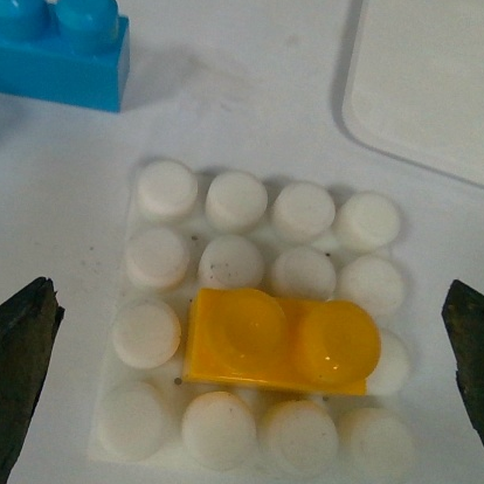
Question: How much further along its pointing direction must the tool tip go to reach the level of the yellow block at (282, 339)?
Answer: 3.2 centimeters ahead.

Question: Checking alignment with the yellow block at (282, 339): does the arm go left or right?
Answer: Right, as far as I can tell.

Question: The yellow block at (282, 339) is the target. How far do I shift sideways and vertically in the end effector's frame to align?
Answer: You'd move 1.7 centimeters to the right and 4.6 centimeters down.

